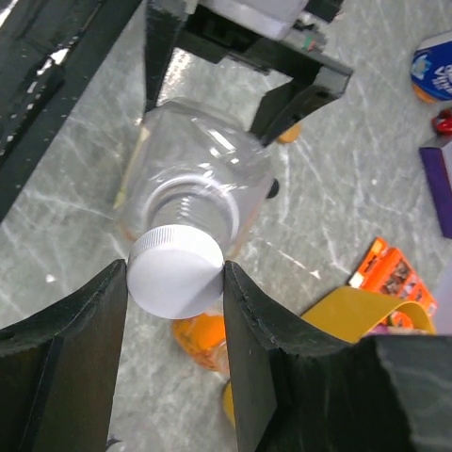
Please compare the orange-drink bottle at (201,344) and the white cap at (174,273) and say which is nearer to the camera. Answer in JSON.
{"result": "white cap"}
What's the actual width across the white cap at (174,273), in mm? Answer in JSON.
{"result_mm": 33}
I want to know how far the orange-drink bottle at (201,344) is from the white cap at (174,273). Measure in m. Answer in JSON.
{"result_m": 0.295}
